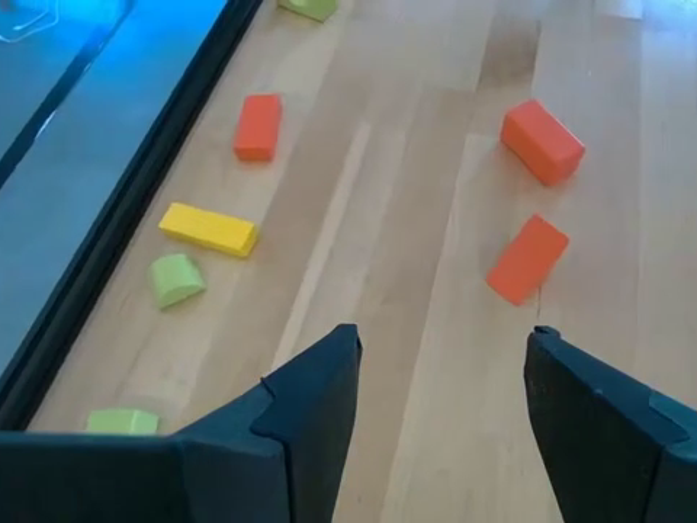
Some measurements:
Question: Should the robot move its gripper left or right to get away from the green block near [179, 284]?
Answer: right

Question: What 3D move in camera directions (left/right, up/down, forward/back) takes the yellow block near [211, 230] to the position of the green block near [179, 284]? I need it in millimeters. Roughly is fine. Count right and down and forward as positive.
Answer: (-15, 40, -21)

